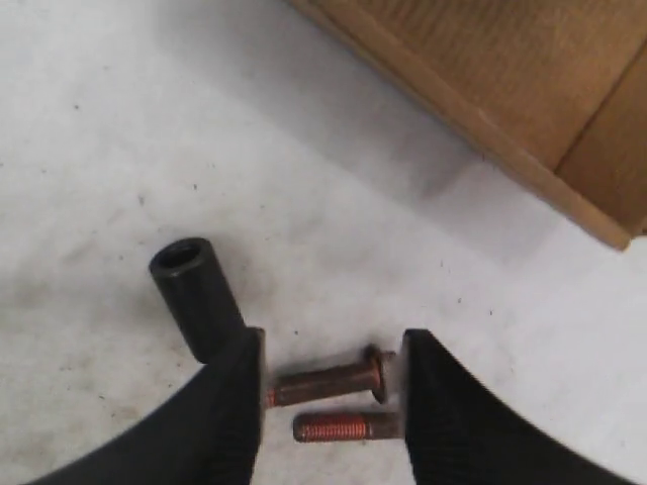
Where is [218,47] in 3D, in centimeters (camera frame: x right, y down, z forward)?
(-2.7, -4.4, 12.8)

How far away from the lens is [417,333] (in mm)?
110

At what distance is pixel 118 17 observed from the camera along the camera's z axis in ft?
0.39

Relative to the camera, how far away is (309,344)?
0.18 meters

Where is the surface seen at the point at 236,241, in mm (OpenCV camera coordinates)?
(-27, 6, 151)

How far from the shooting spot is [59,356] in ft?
0.48

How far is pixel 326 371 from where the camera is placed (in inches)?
6.93

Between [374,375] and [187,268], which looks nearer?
[187,268]

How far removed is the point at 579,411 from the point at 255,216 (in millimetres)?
196

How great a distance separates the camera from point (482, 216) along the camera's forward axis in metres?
0.18

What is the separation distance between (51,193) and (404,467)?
0.18 meters

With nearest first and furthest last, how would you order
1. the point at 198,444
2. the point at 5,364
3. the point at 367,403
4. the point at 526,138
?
the point at 198,444, the point at 5,364, the point at 526,138, the point at 367,403

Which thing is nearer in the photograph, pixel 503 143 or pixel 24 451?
pixel 503 143

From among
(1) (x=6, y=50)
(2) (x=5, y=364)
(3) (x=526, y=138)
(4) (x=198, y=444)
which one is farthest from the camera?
(3) (x=526, y=138)

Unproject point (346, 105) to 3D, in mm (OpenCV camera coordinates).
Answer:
(6, -34, 145)

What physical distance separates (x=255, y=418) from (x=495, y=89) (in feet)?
0.39

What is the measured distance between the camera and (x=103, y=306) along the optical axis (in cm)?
14.6

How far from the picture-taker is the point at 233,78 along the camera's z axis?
0.434 ft

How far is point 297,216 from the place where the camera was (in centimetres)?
15.5

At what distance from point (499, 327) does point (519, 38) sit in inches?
4.40

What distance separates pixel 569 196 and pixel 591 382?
147mm

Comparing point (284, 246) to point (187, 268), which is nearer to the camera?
point (187, 268)

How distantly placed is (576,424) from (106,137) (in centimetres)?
24.7
